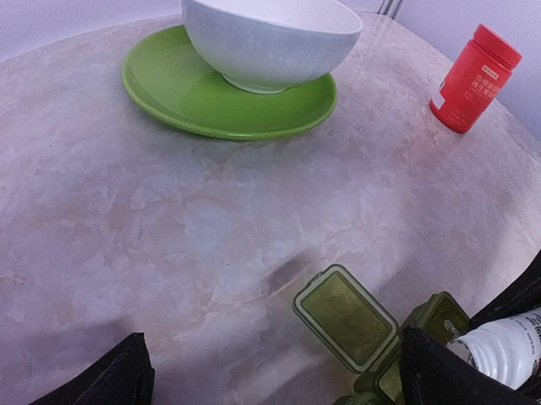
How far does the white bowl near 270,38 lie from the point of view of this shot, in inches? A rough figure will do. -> 5 in.
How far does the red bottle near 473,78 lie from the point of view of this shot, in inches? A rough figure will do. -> 8 in.
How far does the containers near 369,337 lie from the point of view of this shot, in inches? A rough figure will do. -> 4 in.
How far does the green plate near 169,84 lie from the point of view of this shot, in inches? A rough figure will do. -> 7 in.
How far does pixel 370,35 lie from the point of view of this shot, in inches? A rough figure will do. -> 14 in.
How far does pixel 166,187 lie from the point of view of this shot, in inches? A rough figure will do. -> 6 in.
